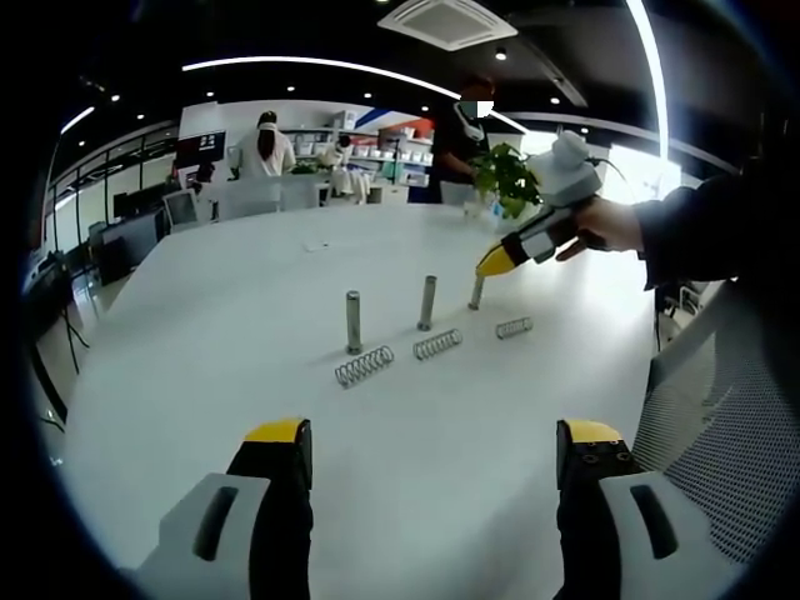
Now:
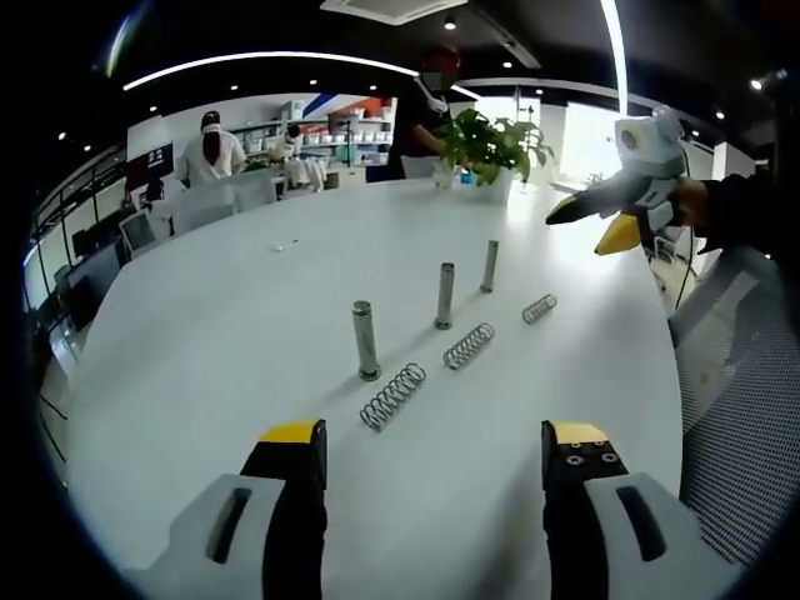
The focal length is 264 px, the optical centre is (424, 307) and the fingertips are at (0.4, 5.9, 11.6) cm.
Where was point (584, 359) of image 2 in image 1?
[544, 375]
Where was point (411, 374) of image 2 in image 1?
[383, 354]
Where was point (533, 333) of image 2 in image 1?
[501, 346]
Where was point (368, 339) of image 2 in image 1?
[354, 321]
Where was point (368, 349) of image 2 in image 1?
[353, 329]
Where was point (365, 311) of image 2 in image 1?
[355, 297]
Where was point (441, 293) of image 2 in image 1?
[425, 300]
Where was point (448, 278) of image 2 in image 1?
[430, 288]
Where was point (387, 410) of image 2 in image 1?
[355, 374]
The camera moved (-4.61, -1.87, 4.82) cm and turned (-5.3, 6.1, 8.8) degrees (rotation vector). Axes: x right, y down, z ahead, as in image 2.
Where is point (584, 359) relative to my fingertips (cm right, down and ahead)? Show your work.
Match in image 1: (544, 375)
Lens distortion: too large to triangulate
Estimated depth ≈ 20.0 cm
Right of the camera ≈ 14.2 cm
Down from the camera ≈ 4.6 cm
From the fingertips = (right, down, depth) − fingertips = (14.2, 4.6, 20.0) − (0.4, 5.9, 11.6) = (13.8, -1.3, 8.4) cm
Between the fingers? no
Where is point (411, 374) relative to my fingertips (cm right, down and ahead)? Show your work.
Match in image 1: (383, 354)
Lens distortion: small
Without the rotation = (383, 354) rotated by (5.3, -6.1, -8.8) degrees = (360, 338)
Parallax in x = 360 − 411 = -51 px
Pixels from centre = 360 − 424 = -64 px
Depth = (focal length × move right − pixels from centre × move ahead) / parallax = (264 × (-4.61) − (-64) × 4.82) / (-51) = (-1217.04 − (-308.48)) / (-51) = -908.56 / (-51) = 17.8 cm
Right of the camera ≈ -0.9 cm
Down from the camera ≈ 4.7 cm
From the fingertips = (right, down, depth) − fingertips = (-0.9, 4.7, 17.8) − (0.4, 5.9, 11.6) = (-1.3, -1.2, 6.2) cm
Between the fingers? no
